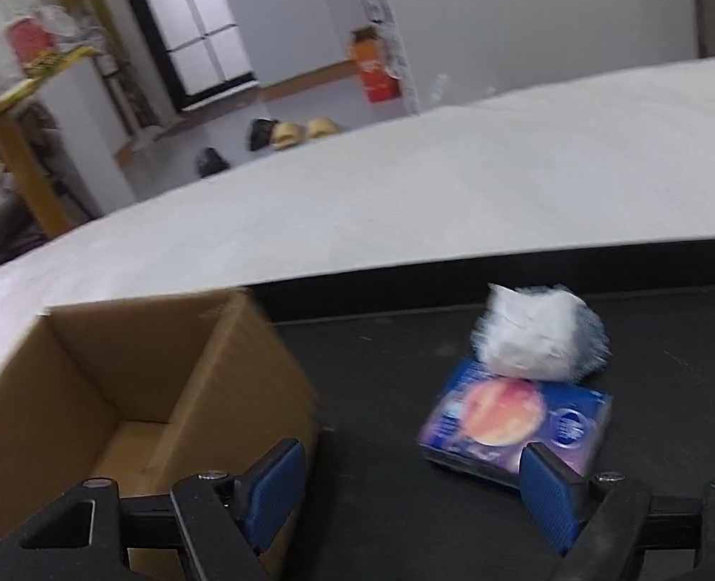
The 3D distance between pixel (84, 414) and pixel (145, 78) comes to three hundred twenty centimetres.
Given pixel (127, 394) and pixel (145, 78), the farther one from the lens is pixel (145, 78).
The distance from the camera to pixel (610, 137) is forty-two centimetres.
